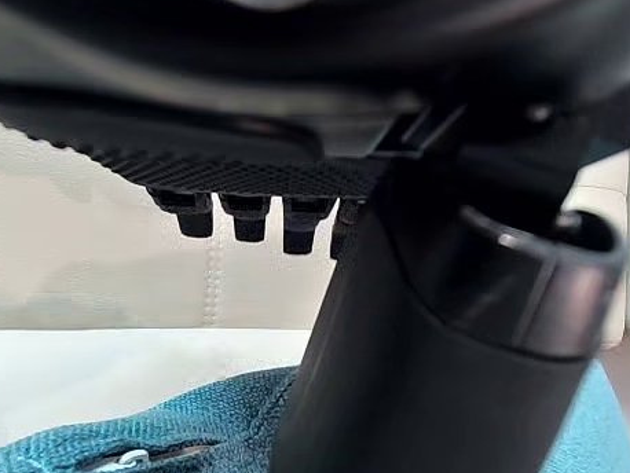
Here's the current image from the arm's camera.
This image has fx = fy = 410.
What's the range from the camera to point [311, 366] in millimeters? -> 61
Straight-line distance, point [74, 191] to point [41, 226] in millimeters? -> 25
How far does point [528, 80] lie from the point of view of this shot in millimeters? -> 51
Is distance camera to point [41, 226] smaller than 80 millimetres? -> no
